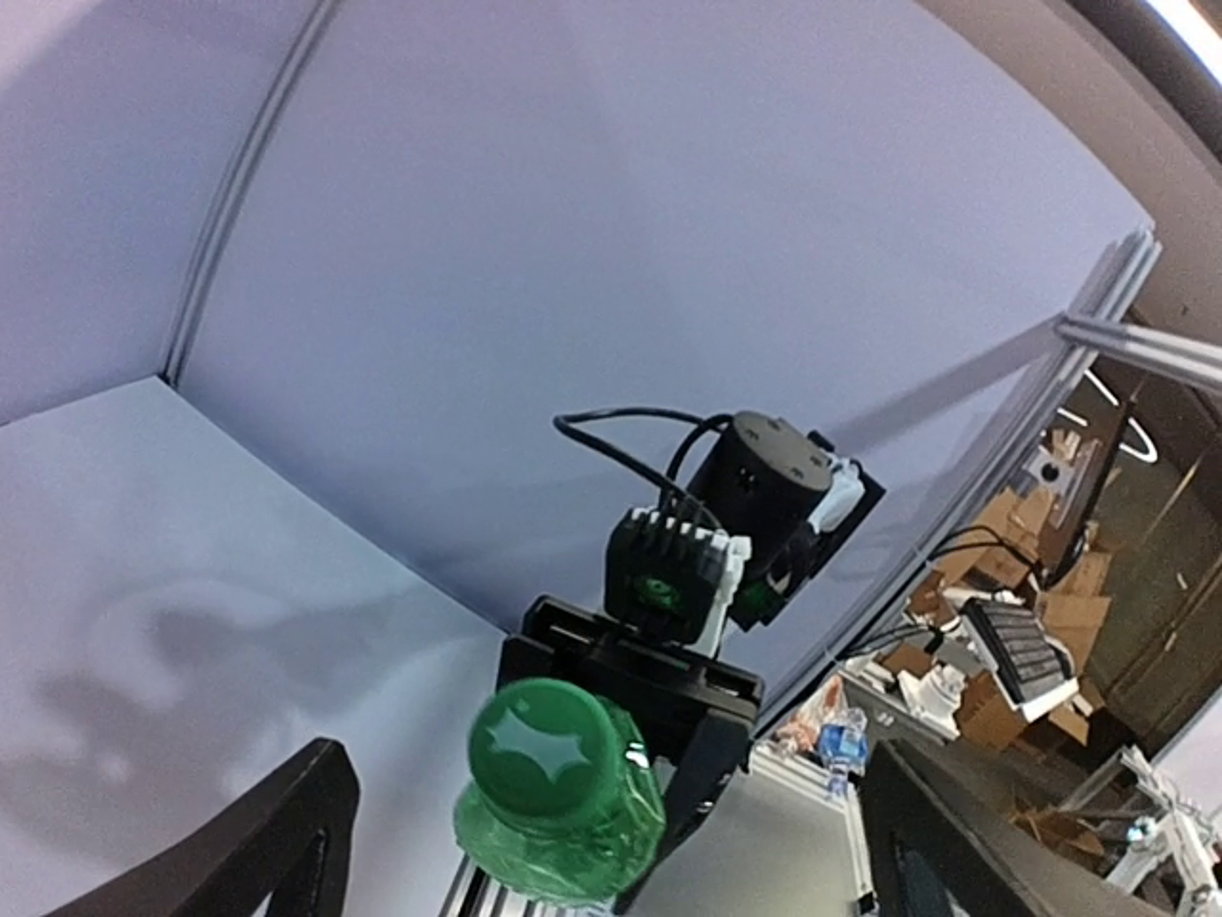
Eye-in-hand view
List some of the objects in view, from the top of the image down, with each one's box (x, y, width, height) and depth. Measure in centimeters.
- cardboard box: [1050, 552, 61, 44]; 333.3 cm
- cardboard box: [907, 569, 48, 58]; 78.4 cm
- cardboard box: [1037, 594, 74, 78]; 330.4 cm
- cardboard box: [878, 644, 56, 34]; 135.2 cm
- cardboard box: [955, 672, 72, 79]; 317.1 cm
- cardboard box: [1079, 676, 27, 37]; 351.6 cm
- cardboard box: [1048, 705, 42, 40]; 341.9 cm
- clear water bottle: [817, 707, 52, 90]; 95.5 cm

